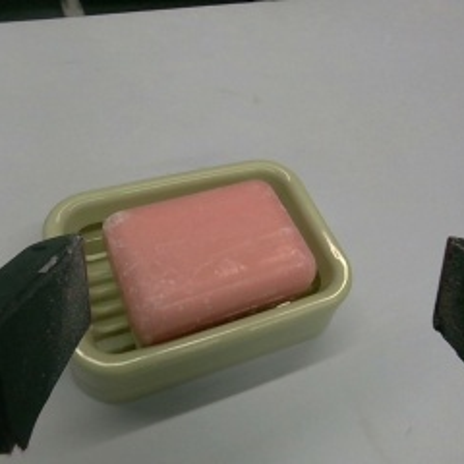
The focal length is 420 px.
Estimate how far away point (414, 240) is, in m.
0.239
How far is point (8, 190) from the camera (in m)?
0.220
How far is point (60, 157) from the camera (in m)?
0.238
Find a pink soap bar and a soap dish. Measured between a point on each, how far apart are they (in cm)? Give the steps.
Pink soap bar: at (213, 258), depth: about 16.1 cm
Soap dish: at (122, 372), depth: about 14.8 cm
Offset in the image plane: about 5.1 cm
Depth offset = 16.1 - 14.8 = 1.3 cm
Distance = sqrt(offset in the image plane^2 + depth offset^2) = sqrt(5.1^2 + 1.3^2) = 5.3 cm
